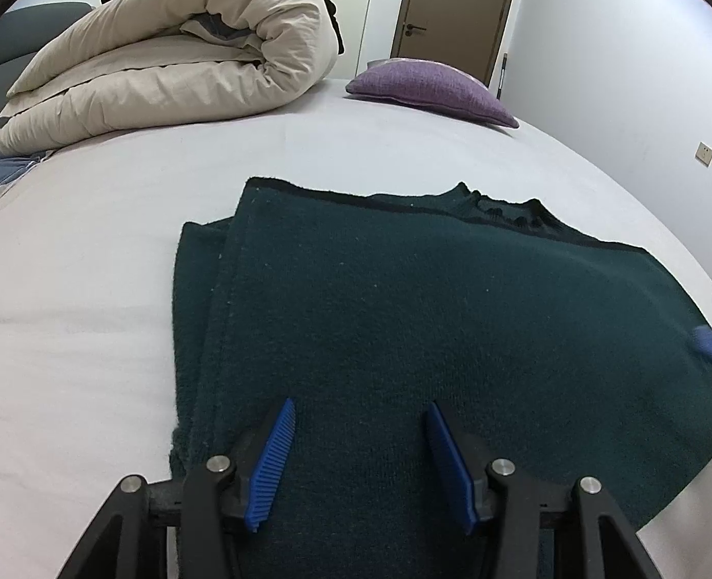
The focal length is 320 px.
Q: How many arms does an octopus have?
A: An octopus has eight arms.
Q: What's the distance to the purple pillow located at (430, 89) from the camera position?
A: 63.9 cm
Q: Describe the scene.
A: A dark green garment lies folded on a white bed, with black and blue gripper fingers in front of it. Behind it are a rolled beige quilt and a purple pillow. A brown door and white walls are in the background.
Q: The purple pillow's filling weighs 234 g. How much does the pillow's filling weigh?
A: 234 g
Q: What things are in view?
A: There is a folded garment, a bed, a rolled-up quilt, a pillow, a door, a wall socket and gripper fingers.
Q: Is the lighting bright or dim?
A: The room is brightly and fairly evenly lit.
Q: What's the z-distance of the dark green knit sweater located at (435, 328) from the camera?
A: 14.4 cm
